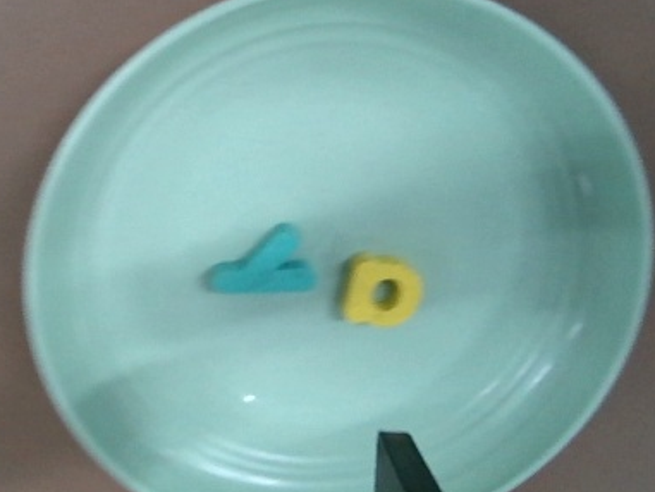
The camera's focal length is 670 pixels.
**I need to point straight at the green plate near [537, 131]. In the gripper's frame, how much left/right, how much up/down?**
109 mm to the right; 77 mm up

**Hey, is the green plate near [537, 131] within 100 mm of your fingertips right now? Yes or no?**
no

